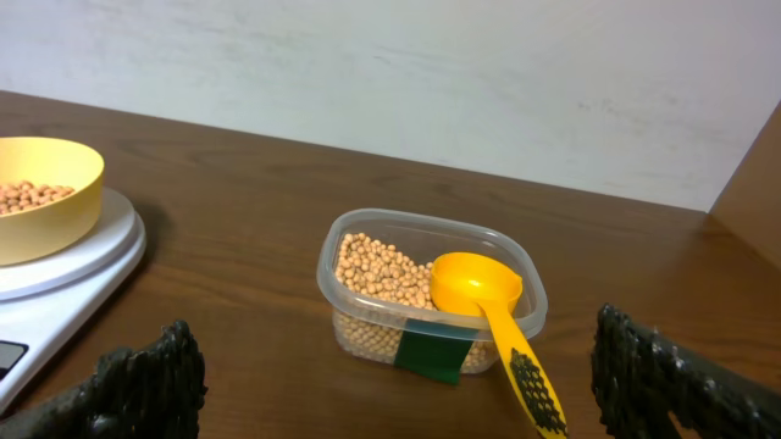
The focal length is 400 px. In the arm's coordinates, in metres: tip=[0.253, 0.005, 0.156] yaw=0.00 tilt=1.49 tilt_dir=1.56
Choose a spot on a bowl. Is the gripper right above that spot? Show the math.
Bowl: at (42, 160)
Going straight down, the gripper lands: below the image
Error right in the image ~ -0.267 m
Error up in the image ~ 0.227 m
Image right, in the arm's axes = (cos(yaw), sin(yaw)) = (cos(0.00), sin(0.00)) = (1.000, 0.000)
Image up, in the arm's axes = (-sin(yaw), cos(yaw)) = (0.000, 1.000)
Move = error right * image right + error up * image up = -0.267 * (1.000, 0.000) + 0.227 * (0.000, 1.000) = (-0.267, 0.227) m
Target = tip + move = (0.253, 0.005) + (-0.267, 0.227) = (-0.014, 0.232) m
Distance to move = sqrt((-0.267)**2 + 0.227**2) = 0.350 m
Lined up (within 0.02 m)? 0.350 >= 0.02, so no
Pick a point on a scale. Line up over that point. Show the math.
Scale: at (55, 288)
Going straight down, the gripper lands: below the image
Error right in the image ~ -0.207 m
Error up in the image ~ 0.141 m
Image right, in the arm's axes = (cos(yaw), sin(yaw)) = (cos(0.00), sin(0.00)) = (1.000, 0.000)
Image up, in the arm's axes = (-sin(yaw), cos(yaw)) = (0.000, 1.000)
Move = error right * image right + error up * image up = -0.207 * (1.000, 0.000) + 0.141 * (0.000, 1.000) = (-0.207, 0.141) m
Target = tip + move = (0.253, 0.005) + (-0.207, 0.141) = (0.046, 0.146) m
Distance to move = sqrt((-0.207)**2 + 0.141**2) = 0.250 m
Lined up to begin with (within 0.02 m)? 0.250 >= 0.02, so no
